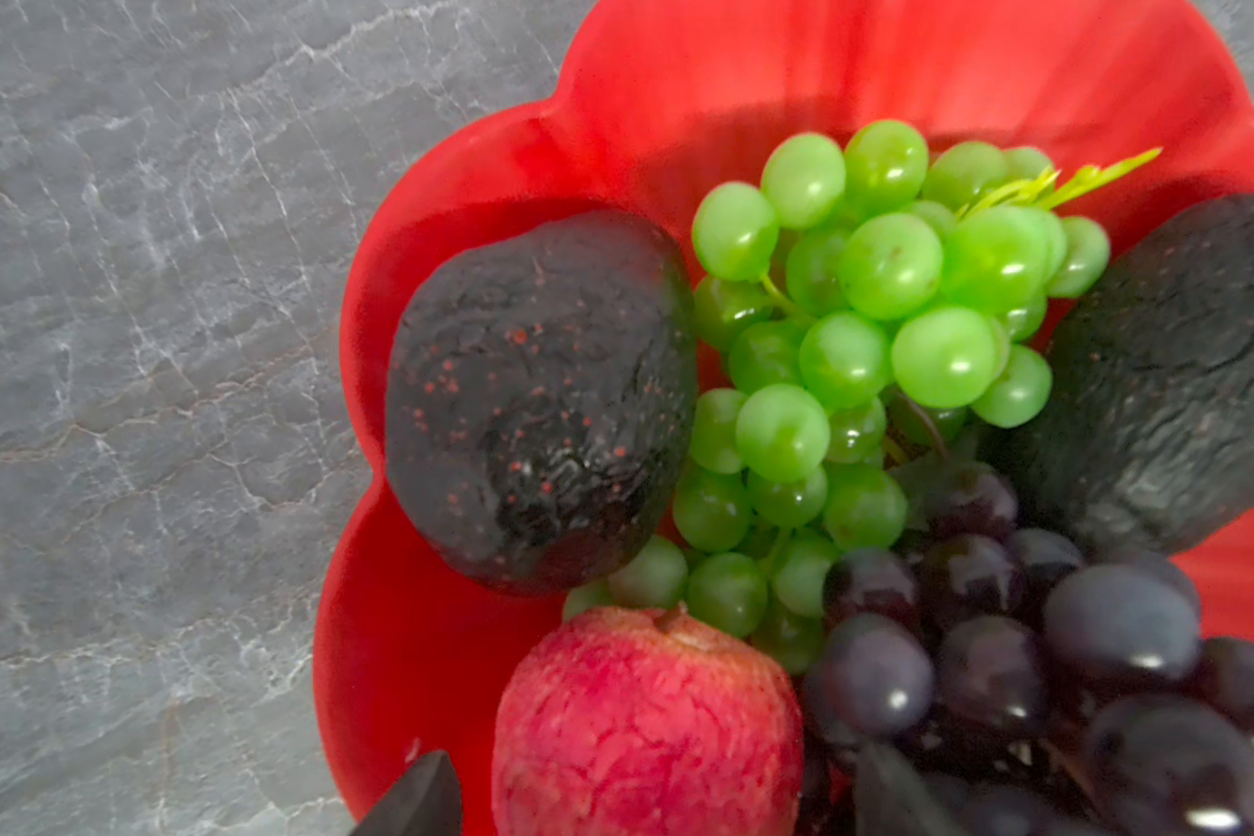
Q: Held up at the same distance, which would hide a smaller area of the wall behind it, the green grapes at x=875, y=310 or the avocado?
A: the green grapes
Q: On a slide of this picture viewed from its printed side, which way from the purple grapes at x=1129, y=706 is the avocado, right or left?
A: left
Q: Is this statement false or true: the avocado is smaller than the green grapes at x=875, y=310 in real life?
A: false
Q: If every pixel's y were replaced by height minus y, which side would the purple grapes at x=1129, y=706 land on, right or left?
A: right
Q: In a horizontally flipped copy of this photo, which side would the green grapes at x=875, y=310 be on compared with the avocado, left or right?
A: left
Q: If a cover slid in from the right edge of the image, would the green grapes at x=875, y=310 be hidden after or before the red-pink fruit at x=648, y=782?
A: before
